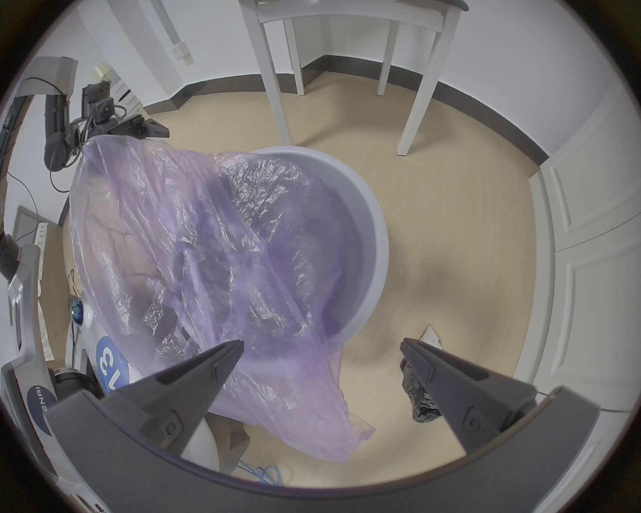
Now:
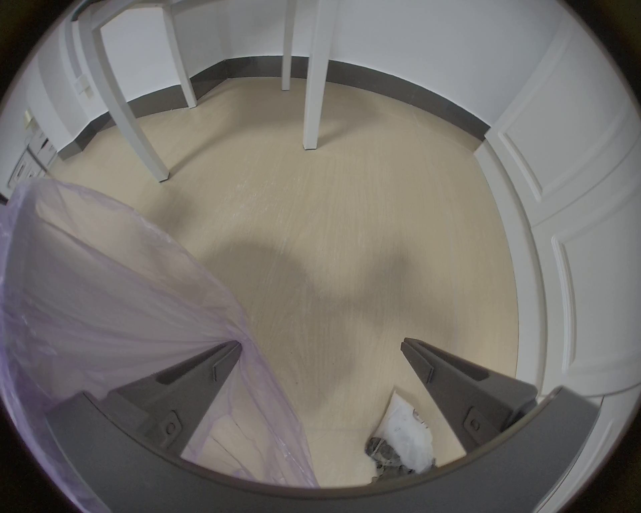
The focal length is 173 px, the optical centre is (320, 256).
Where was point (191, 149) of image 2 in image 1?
[309, 134]
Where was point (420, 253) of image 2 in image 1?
[463, 245]
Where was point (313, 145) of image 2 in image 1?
[405, 152]
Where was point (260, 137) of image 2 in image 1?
[365, 137]
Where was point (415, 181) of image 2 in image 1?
[472, 194]
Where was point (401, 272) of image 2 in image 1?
[449, 253]
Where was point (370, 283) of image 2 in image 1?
[428, 254]
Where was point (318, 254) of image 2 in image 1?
[401, 228]
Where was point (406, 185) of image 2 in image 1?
[464, 196]
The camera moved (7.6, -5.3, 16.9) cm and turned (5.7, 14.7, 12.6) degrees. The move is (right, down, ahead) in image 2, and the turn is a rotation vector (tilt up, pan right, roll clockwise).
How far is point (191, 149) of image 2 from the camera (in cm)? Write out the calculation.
Same point in image 1: (309, 134)
Lens distortion: too large to triangulate
Depth by eye ≈ 31.5 cm
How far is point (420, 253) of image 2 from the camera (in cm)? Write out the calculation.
Same point in image 1: (463, 245)
Lens distortion: too large to triangulate
Depth by eye ≈ 28.4 cm
